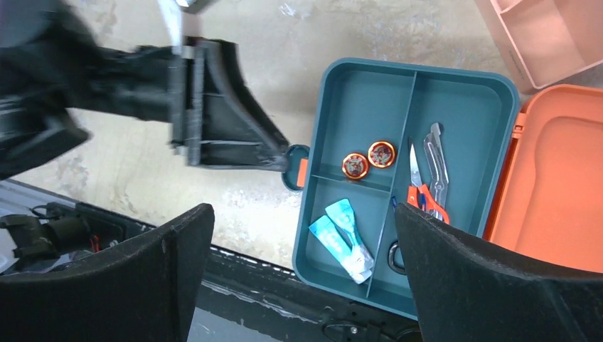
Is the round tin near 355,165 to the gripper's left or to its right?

right

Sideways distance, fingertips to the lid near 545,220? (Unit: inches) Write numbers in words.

right eight inches

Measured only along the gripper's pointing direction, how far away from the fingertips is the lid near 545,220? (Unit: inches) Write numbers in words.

two inches

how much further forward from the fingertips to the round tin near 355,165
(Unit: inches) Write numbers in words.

four inches

